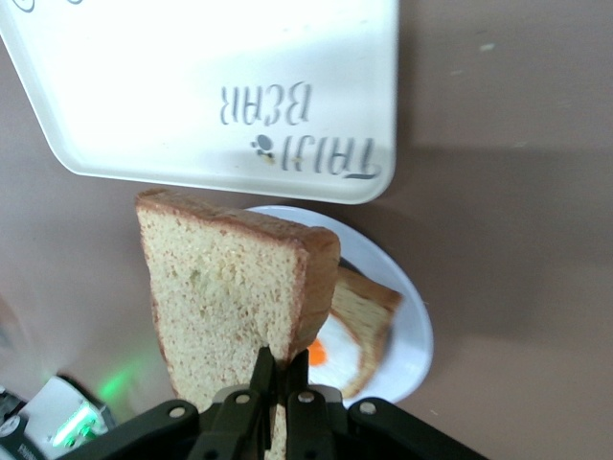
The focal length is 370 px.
distance from camera to the slice seen at (226, 298) in centimetres? Roughly is fine.
16cm
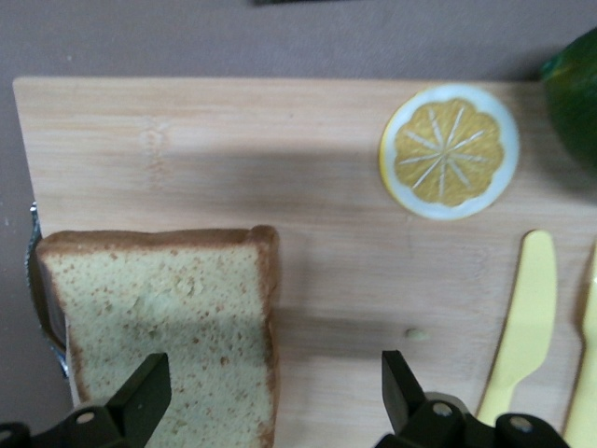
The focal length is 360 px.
distance from camera to the spot at pixel (173, 65) in centimetres? Roughly is fine.
17cm
